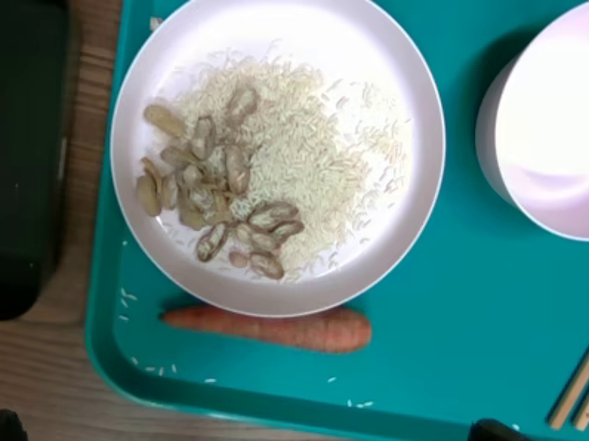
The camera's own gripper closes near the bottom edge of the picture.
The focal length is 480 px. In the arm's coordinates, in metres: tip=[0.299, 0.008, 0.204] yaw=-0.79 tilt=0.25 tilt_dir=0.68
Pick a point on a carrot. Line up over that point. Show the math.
Carrot: at (332, 332)
Spot straight below the gripper: (237, 255)
Gap right in the image ~ 0.057 m
Gap up in the image ~ -0.042 m
Image right, in the arm's axes = (cos(yaw), sin(yaw)) = (cos(-0.79), sin(-0.79)) = (0.704, -0.710)
Image up, in the arm's axes = (-sin(yaw), cos(yaw)) = (0.710, 0.704)
Move = gap right * image right + gap up * image up = 0.057 * (0.704, -0.710) + (-0.042) * (0.710, 0.704) = (0.010, -0.070) m
New position = tip + move = (0.299, 0.008) + (0.010, -0.070) = (0.309, -0.062) m
Length of the move = sqrt(0.010**2 + (-0.070)**2) = 0.071 m
Lined up already (within 0.02 m)? 0.071 >= 0.02, so no
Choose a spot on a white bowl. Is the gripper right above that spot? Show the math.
White bowl: at (339, 36)
Spot straight below the gripper: (237, 255)
Gap right in the image ~ 0.057 m
Gap up in the image ~ 0.125 m
Image right, in the arm's axes = (cos(yaw), sin(yaw)) = (cos(-0.79), sin(-0.79)) = (0.704, -0.710)
Image up, in the arm's axes = (-sin(yaw), cos(yaw)) = (0.710, 0.704)
Move = gap right * image right + gap up * image up = 0.057 * (0.704, -0.710) + 0.125 * (0.710, 0.704) = (0.129, 0.048) m
New position = tip + move = (0.299, 0.008) + (0.129, 0.048) = (0.428, 0.056) m
Length of the move = sqrt(0.129**2 + 0.048**2) = 0.138 m
Lined up (within 0.02 m)? 0.138 >= 0.02, so no
